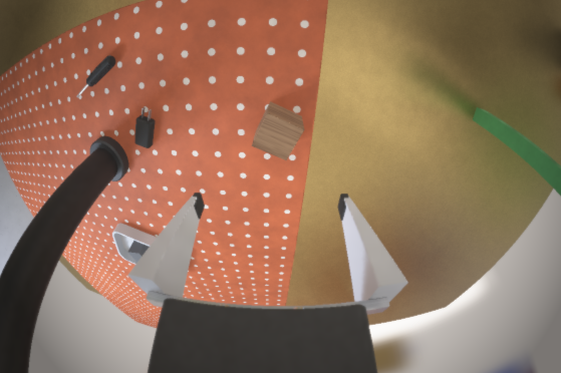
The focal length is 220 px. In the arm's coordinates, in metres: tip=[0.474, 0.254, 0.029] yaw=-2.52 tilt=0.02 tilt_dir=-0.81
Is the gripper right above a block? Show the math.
Block: pixel (278, 131)
Where the gripper would land: (275, 134)
Offset right in the image ≈ 0.004 m
Offset up in the image ≈ 0.003 m
Image right, in the arm's axes = (cos(yaw), sin(yaw)) = (cos(-2.52), sin(-2.52)) = (-0.813, -0.582)
Image up, in the arm's axes = (-sin(yaw), cos(yaw)) = (0.582, -0.813)
Move = offset right × image right + offset up × image up = 0.004 × (-0.813, -0.582) + 0.003 × (0.582, -0.813) = (-0.002, -0.005) m
Target = tip + move = (0.474, 0.254) + (-0.002, -0.005) = (0.472, 0.249) m
Length of the move = √((-0.002)² + (-0.005)²) = 0.005 m
Lined up (within 0.02 m)? 0.005 < 0.02, so yes
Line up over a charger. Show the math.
Charger: pixel (145, 129)
Where the gripper would land: (275, 134)
Offset right in the image ≈ -0.199 m
Offset up in the image ≈ 0.001 m
Image right, in the arm's axes = (cos(yaw), sin(yaw)) = (cos(-2.52), sin(-2.52)) = (-0.813, -0.582)
Image up, in the arm's axes = (-sin(yaw), cos(yaw)) = (0.582, -0.813)
Move = offset right × image right + offset up × image up = -0.199 × (-0.813, -0.582) + 0.001 × (0.582, -0.813) = (0.162, 0.115) m
Target = tip + move = (0.474, 0.254) + (0.162, 0.115) = (0.636, 0.369) m
Length of the move = √(0.162² + 0.115²) = 0.199 m
Lined up already (within 0.02 m)? 0.199 ≥ 0.02, so no
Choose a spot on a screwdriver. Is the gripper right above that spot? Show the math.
Screwdriver: pixel (99, 72)
Where the gripper would land: (275, 134)
Offset right in the image ≈ -0.265 m
Offset up in the image ≈ 0.105 m
Image right, in the arm's axes = (cos(yaw), sin(yaw)) = (cos(-2.52), sin(-2.52)) = (-0.813, -0.582)
Image up, in the arm's axes = (-sin(yaw), cos(yaw)) = (0.582, -0.813)
Move = offset right × image right + offset up × image up = -0.265 × (-0.813, -0.582) + 0.105 × (0.582, -0.813) = (0.277, 0.069) m
Target = tip + move = (0.474, 0.254) + (0.277, 0.069) = (0.751, 0.323) m
Length of the move = √(0.277² + 0.069²) = 0.285 m
Lined up (within 0.02 m)? 0.285 ≥ 0.02, so no
